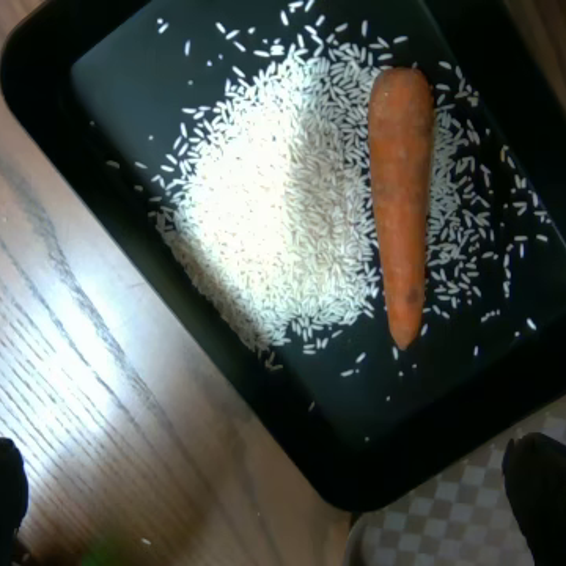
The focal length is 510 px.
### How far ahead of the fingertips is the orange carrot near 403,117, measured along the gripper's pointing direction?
around 156 mm

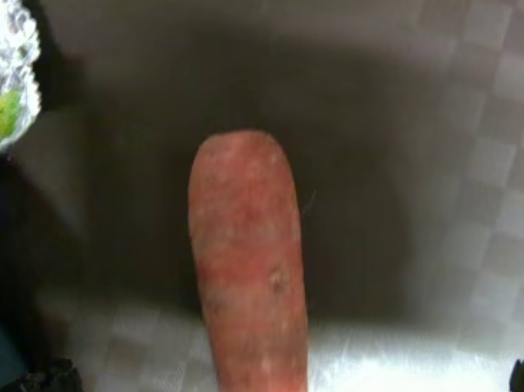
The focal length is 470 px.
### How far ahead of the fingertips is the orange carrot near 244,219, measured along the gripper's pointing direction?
around 31 mm

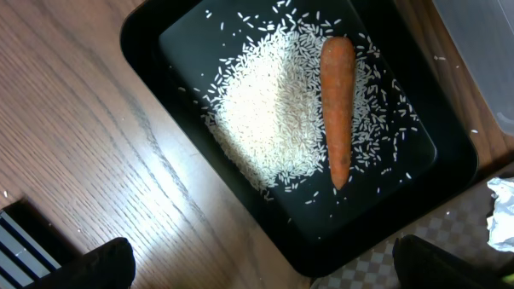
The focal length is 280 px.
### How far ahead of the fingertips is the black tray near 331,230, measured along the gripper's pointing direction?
around 150 mm

